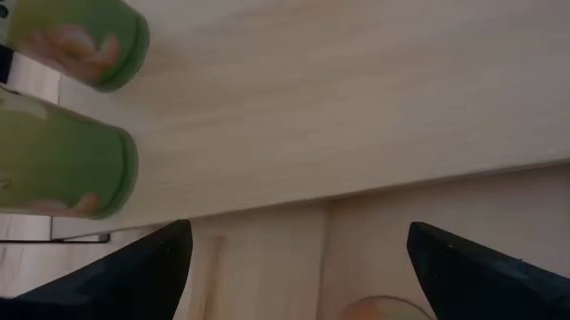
lateral delta fingertips to the can seen at (47, 161)
A. 5.1 inches right B. 5.1 inches left
Answer:
B.
What is the forward (approach-axis) distance from the jaw tips to the can seen at (47, 161)?
A. 4.2 inches B. 2.4 inches
Answer:
B.
Robot, how far up or down in your own frame do you need to shift to line up with the can seen at (47, 161)?
Answer:
0.4 inches up
